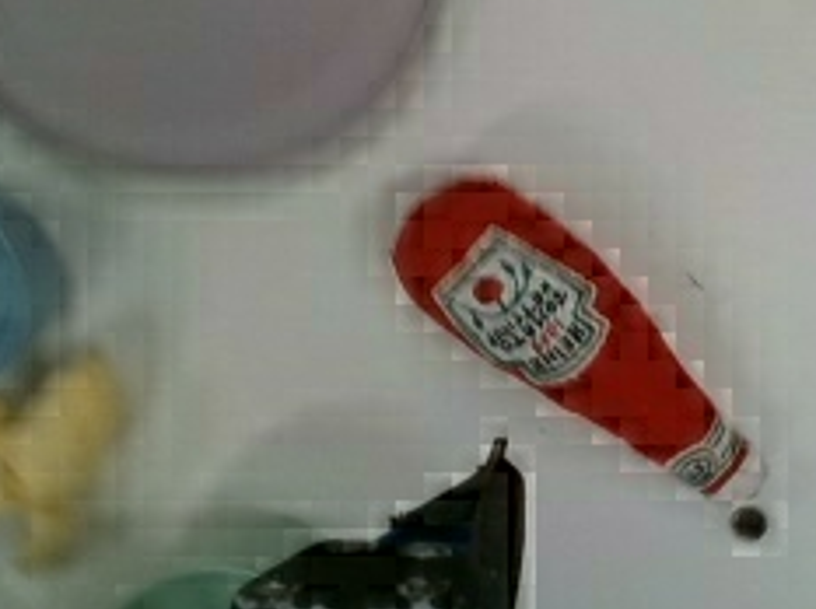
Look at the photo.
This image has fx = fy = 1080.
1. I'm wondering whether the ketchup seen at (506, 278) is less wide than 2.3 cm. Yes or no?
no
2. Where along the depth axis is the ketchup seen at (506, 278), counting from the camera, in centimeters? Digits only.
43.9
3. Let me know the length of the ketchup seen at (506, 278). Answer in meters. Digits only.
0.190
